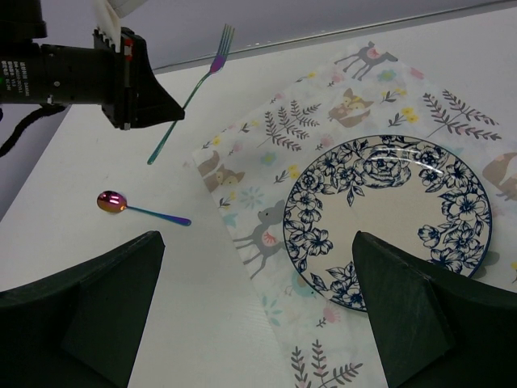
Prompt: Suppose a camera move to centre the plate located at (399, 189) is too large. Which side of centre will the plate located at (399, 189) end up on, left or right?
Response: Left.

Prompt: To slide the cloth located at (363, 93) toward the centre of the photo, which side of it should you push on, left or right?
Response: Right.

